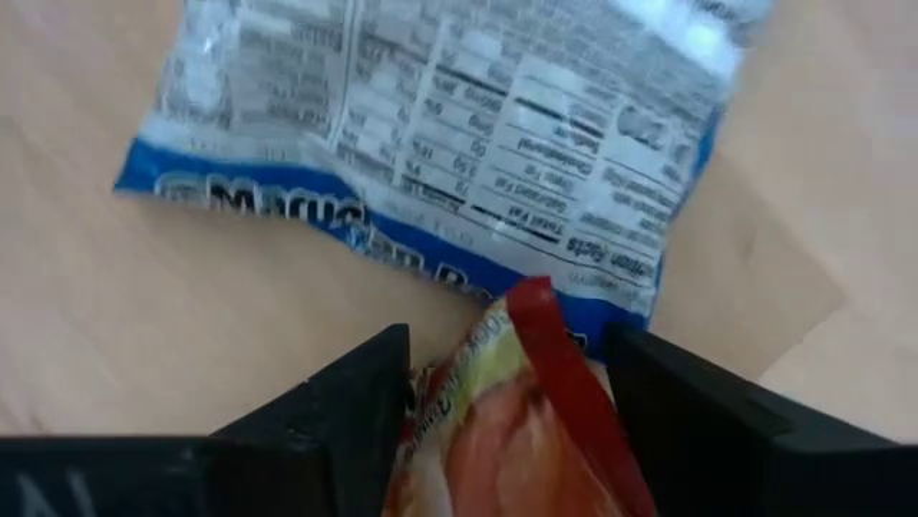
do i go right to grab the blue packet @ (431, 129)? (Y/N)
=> N
